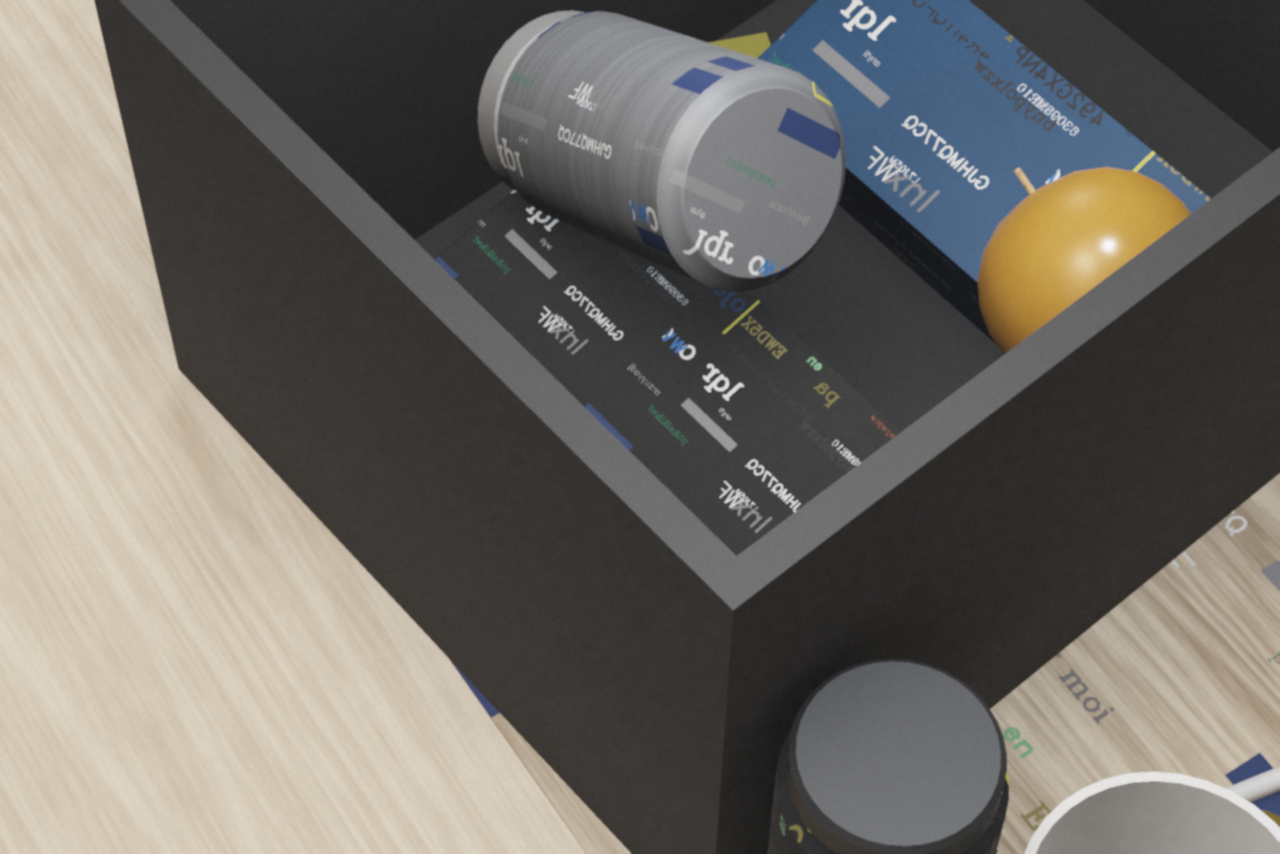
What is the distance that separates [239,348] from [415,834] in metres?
0.18

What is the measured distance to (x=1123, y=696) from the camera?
986mm

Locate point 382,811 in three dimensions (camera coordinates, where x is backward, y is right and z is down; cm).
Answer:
(-96.1, -8.8, 13.1)

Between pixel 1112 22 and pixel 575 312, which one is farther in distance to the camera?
pixel 1112 22

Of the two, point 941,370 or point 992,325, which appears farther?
point 941,370

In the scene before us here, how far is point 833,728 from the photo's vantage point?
0.81 metres

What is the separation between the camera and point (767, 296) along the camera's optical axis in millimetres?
1075

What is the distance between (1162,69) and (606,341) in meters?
0.30

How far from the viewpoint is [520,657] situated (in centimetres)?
92.5

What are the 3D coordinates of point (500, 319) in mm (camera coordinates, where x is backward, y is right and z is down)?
(-977, -48, -37)

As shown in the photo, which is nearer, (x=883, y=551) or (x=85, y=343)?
(x=883, y=551)

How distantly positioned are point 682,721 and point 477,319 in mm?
135

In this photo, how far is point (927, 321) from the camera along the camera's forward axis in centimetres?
106.9

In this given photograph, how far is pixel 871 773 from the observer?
80.1 cm

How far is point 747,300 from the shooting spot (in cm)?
96.2

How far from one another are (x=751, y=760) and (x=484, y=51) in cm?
31.8

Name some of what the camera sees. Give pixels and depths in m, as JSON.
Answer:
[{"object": "jar", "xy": [665, 145], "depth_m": 0.861}]

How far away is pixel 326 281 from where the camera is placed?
0.86 metres
